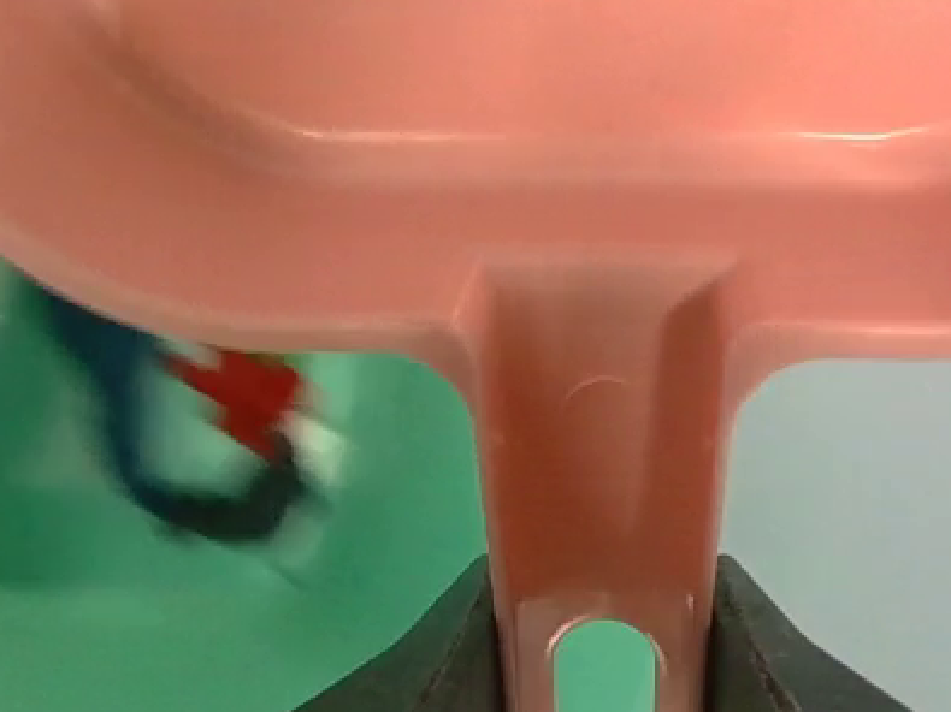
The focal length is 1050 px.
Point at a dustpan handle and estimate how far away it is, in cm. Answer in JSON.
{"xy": [598, 390], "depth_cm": 10.5}
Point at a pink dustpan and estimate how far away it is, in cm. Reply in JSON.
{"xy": [605, 133], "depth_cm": 11.7}
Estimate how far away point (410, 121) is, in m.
0.118
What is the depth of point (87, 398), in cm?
45.2
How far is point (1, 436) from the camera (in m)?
0.439
